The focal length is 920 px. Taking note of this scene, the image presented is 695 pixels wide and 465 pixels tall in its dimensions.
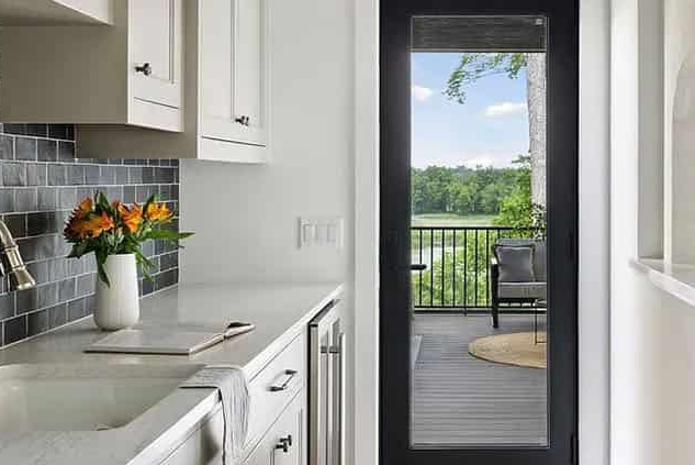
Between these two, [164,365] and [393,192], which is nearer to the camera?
[164,365]

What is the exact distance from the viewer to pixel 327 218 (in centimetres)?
356

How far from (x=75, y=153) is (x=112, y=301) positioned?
472mm

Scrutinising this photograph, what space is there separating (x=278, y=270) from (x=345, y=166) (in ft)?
1.55

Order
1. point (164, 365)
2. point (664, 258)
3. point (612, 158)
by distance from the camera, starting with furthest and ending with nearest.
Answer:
point (612, 158) > point (664, 258) > point (164, 365)

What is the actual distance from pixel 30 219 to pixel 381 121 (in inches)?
60.2

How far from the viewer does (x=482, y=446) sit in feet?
11.8

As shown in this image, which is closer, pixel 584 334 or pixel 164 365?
pixel 164 365

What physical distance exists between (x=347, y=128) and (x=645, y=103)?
1206 mm

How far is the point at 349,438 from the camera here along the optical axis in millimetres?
3590

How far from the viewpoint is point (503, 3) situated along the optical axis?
3.50 metres

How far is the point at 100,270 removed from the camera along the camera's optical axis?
2.48m

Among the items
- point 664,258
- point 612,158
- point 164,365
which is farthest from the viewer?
point 612,158

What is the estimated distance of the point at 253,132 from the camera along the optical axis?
3264 mm

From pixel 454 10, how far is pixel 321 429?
164 centimetres

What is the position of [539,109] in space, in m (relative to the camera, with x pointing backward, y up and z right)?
(-3.52, 0.48, 0.75)

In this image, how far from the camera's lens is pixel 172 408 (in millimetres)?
1660

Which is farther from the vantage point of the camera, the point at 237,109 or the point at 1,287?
the point at 237,109

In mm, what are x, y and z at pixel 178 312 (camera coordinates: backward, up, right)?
(-2786, -232, -484)

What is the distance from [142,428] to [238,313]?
1.23 metres

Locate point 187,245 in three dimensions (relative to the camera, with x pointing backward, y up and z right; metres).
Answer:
(-3.63, -0.05, -0.60)

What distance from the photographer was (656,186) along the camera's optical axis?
280cm

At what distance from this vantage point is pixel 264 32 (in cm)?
344
